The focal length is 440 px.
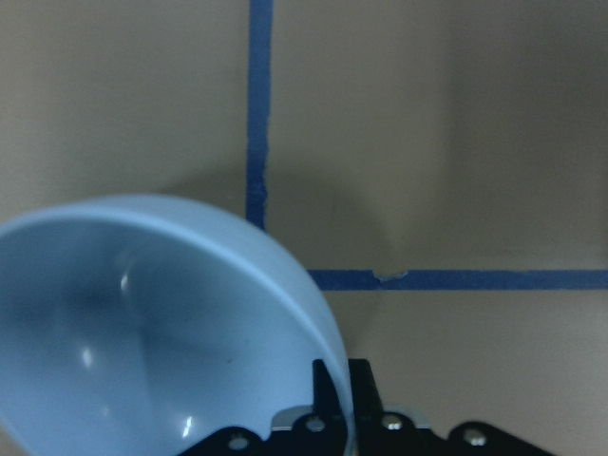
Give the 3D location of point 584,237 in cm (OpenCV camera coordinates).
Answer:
(13.0, 0.5, 21.1)

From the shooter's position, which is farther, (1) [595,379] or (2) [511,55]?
(1) [595,379]

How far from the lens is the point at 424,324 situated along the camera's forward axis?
0.704 feet

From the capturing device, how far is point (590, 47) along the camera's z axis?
194mm

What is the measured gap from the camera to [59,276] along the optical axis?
0.586 ft

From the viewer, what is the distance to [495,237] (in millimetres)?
208

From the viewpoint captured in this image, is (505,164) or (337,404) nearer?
(337,404)

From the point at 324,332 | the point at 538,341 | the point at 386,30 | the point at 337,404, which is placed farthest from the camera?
the point at 538,341

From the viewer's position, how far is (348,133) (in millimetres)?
194

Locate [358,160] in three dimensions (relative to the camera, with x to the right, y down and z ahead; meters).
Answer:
(0.021, -0.029, 0.197)

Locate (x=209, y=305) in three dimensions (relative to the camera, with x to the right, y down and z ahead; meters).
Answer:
(-0.046, 0.035, 0.199)

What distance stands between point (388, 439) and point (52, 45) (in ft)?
0.632

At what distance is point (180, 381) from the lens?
0.201m

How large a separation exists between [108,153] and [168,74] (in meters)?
0.043

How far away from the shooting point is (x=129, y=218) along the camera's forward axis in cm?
14.8

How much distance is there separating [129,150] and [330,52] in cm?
9.6

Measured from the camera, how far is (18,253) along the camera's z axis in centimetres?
16.4

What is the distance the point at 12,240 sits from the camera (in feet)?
0.529

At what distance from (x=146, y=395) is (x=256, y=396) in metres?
0.049

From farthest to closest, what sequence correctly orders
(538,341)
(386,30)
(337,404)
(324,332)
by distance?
(538,341), (386,30), (324,332), (337,404)

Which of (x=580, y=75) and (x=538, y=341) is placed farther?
(x=538, y=341)

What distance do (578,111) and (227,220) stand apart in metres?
0.162
